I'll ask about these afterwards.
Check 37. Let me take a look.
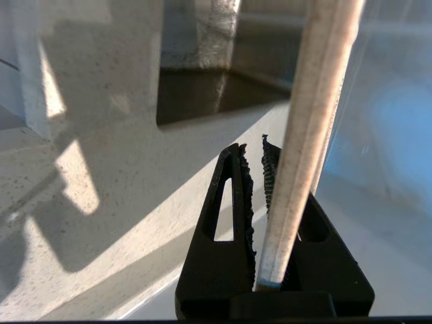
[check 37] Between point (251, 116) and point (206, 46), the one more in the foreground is point (251, 116).
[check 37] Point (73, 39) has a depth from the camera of 19.7 centimetres.
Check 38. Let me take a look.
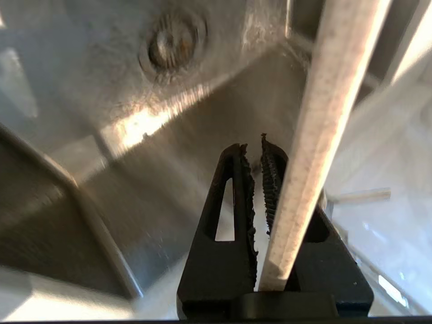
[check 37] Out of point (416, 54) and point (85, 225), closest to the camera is point (85, 225).
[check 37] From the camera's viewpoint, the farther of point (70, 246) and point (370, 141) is point (370, 141).
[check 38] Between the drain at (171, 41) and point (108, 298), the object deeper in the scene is the drain at (171, 41).
